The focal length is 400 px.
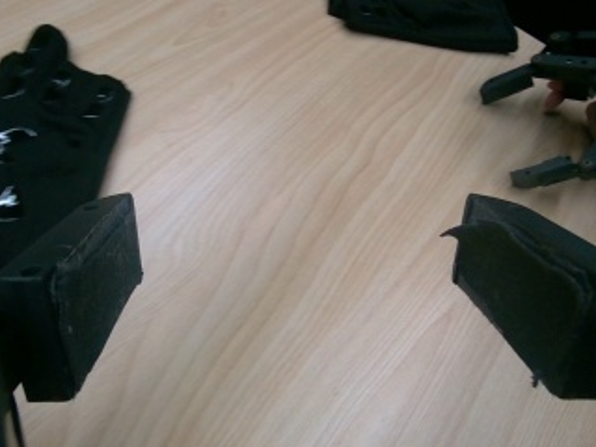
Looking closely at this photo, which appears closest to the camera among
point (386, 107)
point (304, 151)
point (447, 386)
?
point (447, 386)

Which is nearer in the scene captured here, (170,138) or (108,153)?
(108,153)

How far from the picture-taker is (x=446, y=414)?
241mm

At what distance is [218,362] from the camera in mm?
226

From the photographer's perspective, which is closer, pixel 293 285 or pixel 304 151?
pixel 293 285

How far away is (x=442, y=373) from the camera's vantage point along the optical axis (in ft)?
0.827

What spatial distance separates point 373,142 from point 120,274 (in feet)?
0.896

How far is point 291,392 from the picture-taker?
227mm

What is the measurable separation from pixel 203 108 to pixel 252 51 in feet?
0.272

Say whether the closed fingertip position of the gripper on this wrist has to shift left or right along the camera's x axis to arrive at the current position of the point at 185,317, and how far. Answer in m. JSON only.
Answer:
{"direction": "left", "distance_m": 0.069}

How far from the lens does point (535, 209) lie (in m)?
0.335

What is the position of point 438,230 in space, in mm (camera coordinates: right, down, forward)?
(102, 5, 303)

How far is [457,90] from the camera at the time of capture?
38.6 centimetres

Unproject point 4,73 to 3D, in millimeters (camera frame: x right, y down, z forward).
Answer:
(-207, -106, 269)

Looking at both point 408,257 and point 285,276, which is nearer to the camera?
point 285,276

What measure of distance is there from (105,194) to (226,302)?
10.8cm

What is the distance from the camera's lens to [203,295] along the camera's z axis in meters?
0.241

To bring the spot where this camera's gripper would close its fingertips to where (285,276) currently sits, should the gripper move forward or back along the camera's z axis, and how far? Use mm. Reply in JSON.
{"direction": "forward", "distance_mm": 146}

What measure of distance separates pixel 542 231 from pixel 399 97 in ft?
1.010

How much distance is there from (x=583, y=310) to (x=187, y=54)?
33.7 cm

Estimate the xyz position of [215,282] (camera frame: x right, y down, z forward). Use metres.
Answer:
(-0.051, 0.036, 0.246)

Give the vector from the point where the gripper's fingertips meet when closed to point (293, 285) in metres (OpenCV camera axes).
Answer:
(-0.006, 0.033, 0.144)

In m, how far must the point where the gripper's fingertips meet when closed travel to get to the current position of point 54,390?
0.068

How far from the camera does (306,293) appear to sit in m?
0.257

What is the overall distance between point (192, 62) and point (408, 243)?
0.225 m

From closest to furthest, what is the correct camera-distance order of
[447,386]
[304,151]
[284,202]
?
1. [447,386]
2. [284,202]
3. [304,151]

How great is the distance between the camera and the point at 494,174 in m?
0.344
